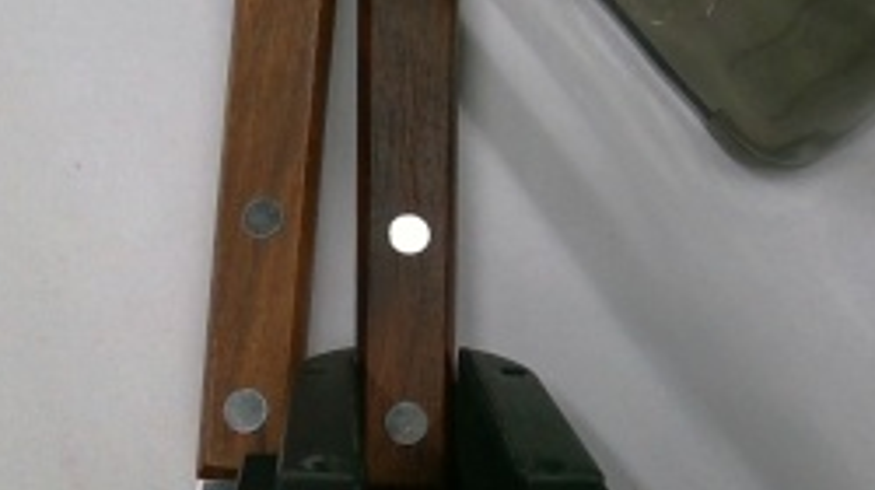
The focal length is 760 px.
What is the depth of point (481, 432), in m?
0.080
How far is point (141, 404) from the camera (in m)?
0.112
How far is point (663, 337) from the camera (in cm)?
11.2
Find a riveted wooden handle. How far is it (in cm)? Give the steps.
Pixel: (243, 348)
Opposite edges: (218, 203), (312, 211)
Span in pixels = √((312 − 218)² + (211 − 203)²) = 94 px
Physical span ≈ 1.4 cm
Depth = focal length × physical span ÷ span in pixels = 760 × 1.4 ÷ 94 = 11.3 cm
